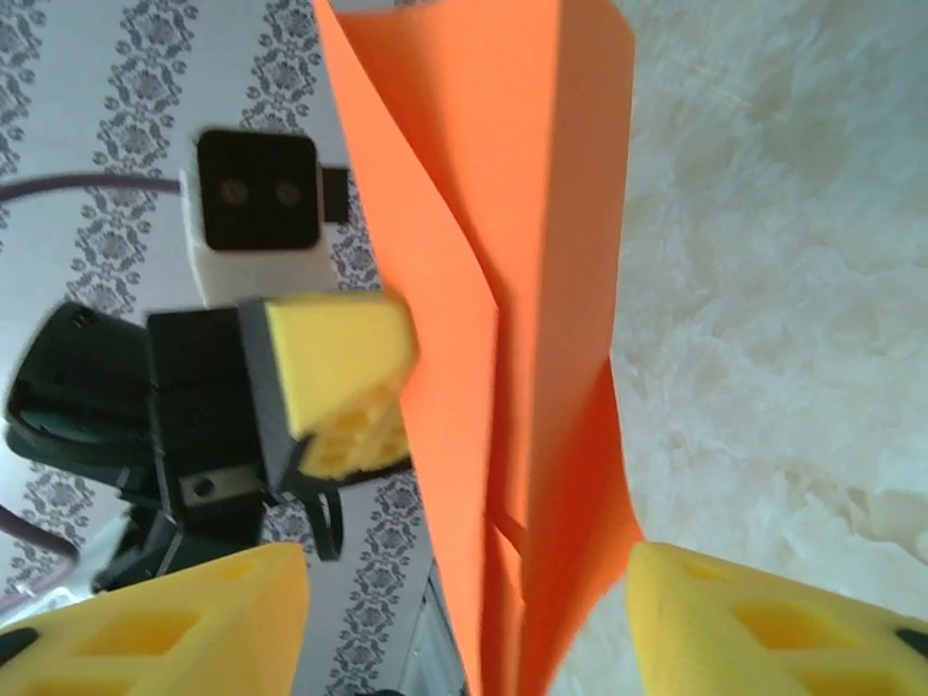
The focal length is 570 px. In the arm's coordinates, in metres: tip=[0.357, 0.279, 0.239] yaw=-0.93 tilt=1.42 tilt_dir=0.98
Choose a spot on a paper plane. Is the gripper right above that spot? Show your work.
Paper plane: at (509, 290)
Spot straight below the gripper: right of the image
Error right in the image ~ 0.023 m, after correcting for the viewing angle (in raw pixels, the point is left of the landing spot)
Error up in the image ~ 0.045 m
Image right, in the arm's axes = (cos(yaw), sin(yaw)) = (cos(-0.93), sin(-0.93)) = (0.598, -0.802)
Image up, in the arm's axes = (-sin(yaw), cos(yaw)) = (0.802, 0.598)
Move = error right * image right + error up * image up = 0.023 * (0.598, -0.802) + 0.045 * (0.802, 0.598) = (0.050, 0.008) m
New position = tip + move = (0.357, 0.279) + (0.050, 0.008) = (0.407, 0.287) m
Distance to move = sqrt(0.050**2 + 0.008**2) = 0.051 m
Lined up (within 0.02 m)? 0.051 >= 0.02, so no
